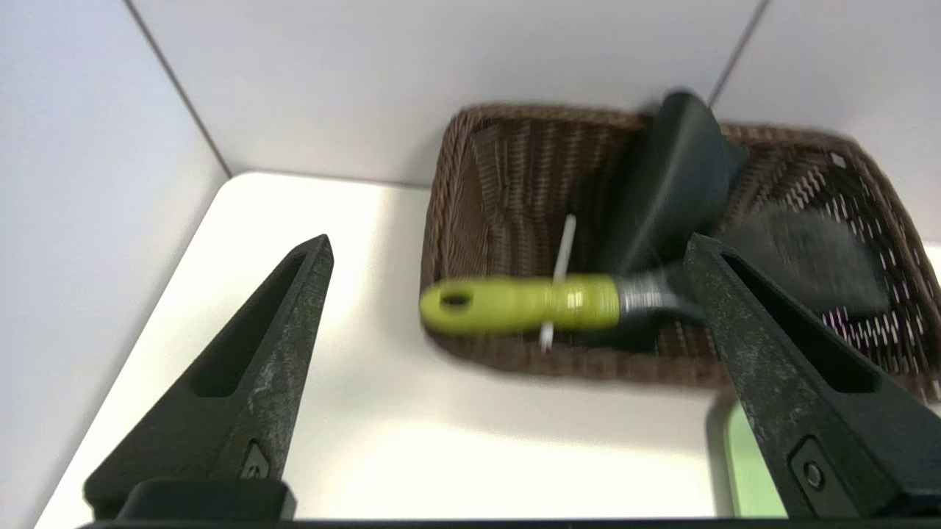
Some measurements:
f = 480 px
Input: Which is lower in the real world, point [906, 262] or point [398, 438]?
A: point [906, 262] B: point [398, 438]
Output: B: point [398, 438]
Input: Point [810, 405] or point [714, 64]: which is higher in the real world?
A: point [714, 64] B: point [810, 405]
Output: B: point [810, 405]
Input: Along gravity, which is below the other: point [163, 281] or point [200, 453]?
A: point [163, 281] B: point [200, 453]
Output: A: point [163, 281]
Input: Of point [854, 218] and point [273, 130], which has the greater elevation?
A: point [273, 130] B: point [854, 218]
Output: B: point [854, 218]
